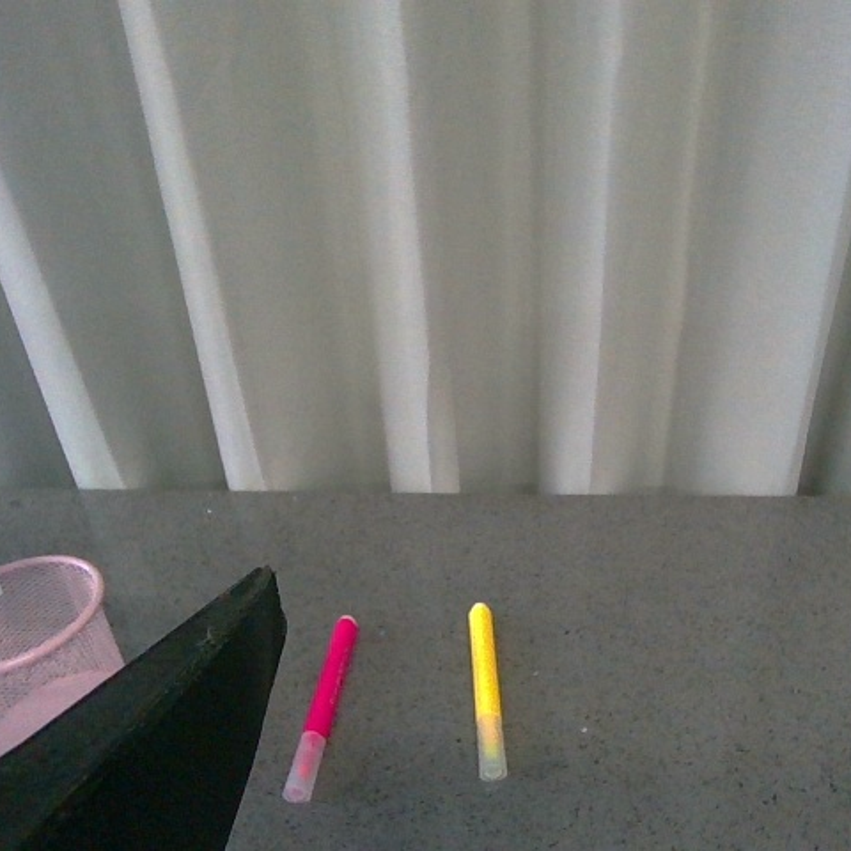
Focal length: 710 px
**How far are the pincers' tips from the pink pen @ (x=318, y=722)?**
0.369 meters

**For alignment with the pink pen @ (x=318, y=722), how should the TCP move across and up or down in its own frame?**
0.118 meters to the left / 0.288 meters down

